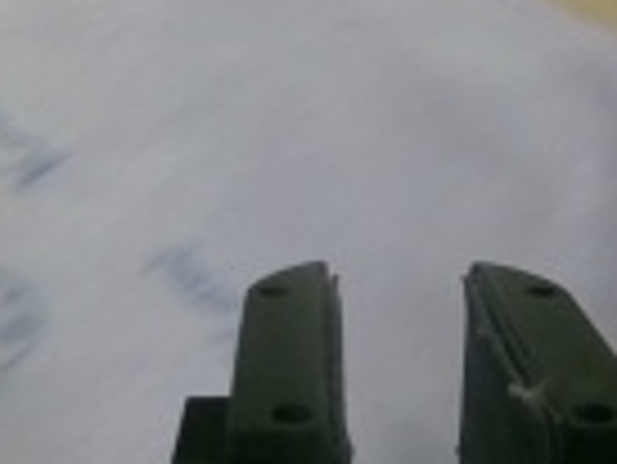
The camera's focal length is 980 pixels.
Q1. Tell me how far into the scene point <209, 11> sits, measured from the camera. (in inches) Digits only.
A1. 8.0

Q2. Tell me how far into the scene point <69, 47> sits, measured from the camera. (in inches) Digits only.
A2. 8.1

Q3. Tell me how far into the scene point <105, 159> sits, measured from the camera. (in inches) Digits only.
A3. 7.3

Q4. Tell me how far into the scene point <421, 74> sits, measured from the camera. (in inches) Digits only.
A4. 7.2

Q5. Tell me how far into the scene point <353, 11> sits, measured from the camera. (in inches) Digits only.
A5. 7.7

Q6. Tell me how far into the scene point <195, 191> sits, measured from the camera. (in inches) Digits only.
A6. 7.0

